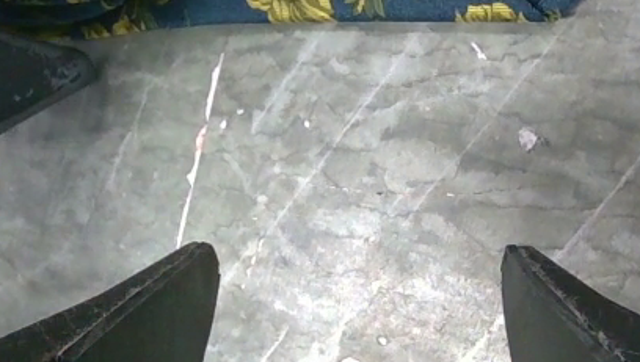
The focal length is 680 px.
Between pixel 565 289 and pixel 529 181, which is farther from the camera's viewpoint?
pixel 529 181

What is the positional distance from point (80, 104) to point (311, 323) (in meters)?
0.139

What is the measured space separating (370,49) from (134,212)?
12.2 cm

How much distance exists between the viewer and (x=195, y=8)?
0.807 feet

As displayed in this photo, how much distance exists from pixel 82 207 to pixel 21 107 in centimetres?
5.2

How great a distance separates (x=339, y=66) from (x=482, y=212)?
2.64 inches

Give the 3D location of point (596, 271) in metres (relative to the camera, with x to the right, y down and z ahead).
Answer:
(0.076, 0.025, 0.181)

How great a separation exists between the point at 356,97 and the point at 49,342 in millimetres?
144

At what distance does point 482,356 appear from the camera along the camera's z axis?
0.657 ft

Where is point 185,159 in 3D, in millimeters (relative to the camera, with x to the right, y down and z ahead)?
(-50, -8, 262)

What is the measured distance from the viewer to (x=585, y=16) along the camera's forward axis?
0.587 feet

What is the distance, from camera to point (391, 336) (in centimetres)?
21.7

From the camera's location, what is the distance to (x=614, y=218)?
0.582ft

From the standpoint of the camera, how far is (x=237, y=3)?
0.775 ft

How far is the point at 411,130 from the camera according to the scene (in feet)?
0.687

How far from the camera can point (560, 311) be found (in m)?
0.098

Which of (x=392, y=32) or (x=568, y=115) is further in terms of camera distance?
(x=392, y=32)

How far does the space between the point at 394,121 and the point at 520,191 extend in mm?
46

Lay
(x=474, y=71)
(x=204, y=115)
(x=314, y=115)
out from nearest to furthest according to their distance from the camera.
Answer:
(x=474, y=71)
(x=314, y=115)
(x=204, y=115)

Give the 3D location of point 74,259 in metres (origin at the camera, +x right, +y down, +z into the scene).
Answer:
(-0.103, 0.033, 0.300)

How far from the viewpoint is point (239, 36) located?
24.5cm

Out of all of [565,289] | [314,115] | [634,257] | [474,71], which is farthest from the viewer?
[314,115]

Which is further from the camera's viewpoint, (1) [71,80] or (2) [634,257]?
(1) [71,80]
